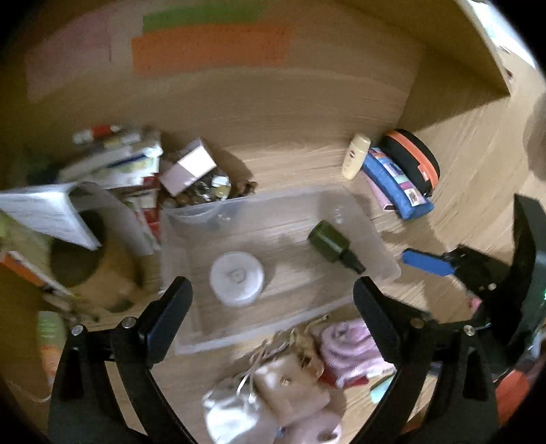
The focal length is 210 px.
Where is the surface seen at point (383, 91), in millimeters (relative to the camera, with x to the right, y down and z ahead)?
(220, -261, 318)

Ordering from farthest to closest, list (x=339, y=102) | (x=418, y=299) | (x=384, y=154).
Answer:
(x=384, y=154) > (x=339, y=102) > (x=418, y=299)

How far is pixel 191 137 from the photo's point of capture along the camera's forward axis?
276 mm

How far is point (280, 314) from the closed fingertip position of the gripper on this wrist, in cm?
13.8

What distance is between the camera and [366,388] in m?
0.182

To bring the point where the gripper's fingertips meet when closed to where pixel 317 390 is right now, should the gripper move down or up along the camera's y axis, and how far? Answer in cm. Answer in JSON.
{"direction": "down", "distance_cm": 12.1}

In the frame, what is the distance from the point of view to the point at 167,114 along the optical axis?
0.231 m

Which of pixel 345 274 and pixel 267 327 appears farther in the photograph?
pixel 345 274

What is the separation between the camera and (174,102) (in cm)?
22.4

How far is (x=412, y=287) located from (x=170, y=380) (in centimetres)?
37.6

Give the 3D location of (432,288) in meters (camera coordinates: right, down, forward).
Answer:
(0.285, 0.121, 0.281)

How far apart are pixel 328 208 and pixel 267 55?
25.1cm

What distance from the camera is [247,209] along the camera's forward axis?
272mm

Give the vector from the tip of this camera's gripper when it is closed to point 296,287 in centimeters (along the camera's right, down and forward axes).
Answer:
(3.1, 5.3, 13.7)

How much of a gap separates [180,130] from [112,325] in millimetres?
287

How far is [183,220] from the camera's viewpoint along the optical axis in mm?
246

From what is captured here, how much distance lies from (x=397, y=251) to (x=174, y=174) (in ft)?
1.218

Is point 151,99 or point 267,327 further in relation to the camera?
point 151,99

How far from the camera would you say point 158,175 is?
227 mm

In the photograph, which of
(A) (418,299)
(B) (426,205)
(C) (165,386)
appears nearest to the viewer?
(C) (165,386)

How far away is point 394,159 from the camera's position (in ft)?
1.224

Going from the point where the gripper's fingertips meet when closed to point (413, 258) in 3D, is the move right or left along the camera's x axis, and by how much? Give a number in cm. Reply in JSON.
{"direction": "right", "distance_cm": 13.8}

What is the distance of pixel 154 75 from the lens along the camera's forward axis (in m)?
0.181

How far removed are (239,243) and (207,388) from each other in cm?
20.4

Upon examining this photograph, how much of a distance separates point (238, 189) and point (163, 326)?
0.989 ft

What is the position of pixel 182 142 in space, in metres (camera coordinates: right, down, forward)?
(-0.134, -0.116, 0.274)

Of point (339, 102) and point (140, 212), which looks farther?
point (339, 102)
